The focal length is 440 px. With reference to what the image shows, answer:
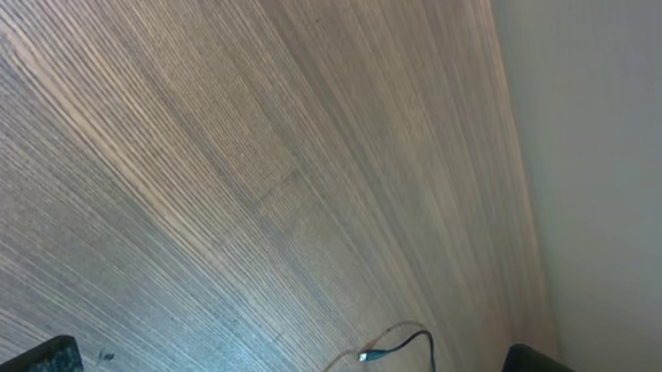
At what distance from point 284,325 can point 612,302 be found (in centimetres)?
57.2

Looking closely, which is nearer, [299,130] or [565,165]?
[299,130]

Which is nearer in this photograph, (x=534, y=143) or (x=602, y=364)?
(x=534, y=143)

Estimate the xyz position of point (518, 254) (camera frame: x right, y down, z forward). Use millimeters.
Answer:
(263, 98, 632)

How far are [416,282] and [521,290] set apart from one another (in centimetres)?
28.1

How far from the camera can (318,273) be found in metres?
0.360

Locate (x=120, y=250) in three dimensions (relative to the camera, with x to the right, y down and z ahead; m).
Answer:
(-0.123, 0.038, 0.244)

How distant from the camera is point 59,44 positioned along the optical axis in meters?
0.207

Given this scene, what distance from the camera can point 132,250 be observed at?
0.816ft

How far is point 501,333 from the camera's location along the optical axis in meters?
0.645

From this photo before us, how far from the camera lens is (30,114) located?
20.3 cm

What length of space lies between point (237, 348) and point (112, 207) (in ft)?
0.477

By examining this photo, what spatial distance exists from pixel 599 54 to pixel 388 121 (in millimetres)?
226

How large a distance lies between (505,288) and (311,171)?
41.6cm

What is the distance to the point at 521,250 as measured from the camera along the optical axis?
0.633 metres

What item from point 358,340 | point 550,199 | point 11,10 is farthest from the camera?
point 550,199

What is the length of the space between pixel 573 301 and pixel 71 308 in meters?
0.752

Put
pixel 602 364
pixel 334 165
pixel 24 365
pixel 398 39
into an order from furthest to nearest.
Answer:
pixel 602 364 > pixel 398 39 > pixel 334 165 > pixel 24 365

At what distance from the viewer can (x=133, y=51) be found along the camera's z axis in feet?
0.759

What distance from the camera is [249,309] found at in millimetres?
317

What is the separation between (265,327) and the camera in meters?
0.332

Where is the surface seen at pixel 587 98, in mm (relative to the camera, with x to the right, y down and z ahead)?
(267, -91, 482)

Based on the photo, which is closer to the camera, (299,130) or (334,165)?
(299,130)
